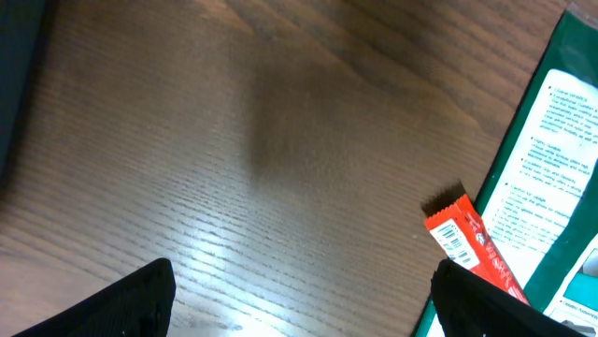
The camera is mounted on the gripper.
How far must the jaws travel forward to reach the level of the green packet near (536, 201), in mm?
Approximately 96 millimetres.

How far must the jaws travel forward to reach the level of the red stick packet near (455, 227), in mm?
Approximately 85 millimetres.

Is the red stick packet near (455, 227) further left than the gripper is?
No

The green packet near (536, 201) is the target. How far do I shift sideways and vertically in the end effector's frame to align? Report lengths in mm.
Go 153 millimetres right and 32 millimetres down.

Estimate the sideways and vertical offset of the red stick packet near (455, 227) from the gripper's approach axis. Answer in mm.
It's 98 millimetres right and 45 millimetres down.

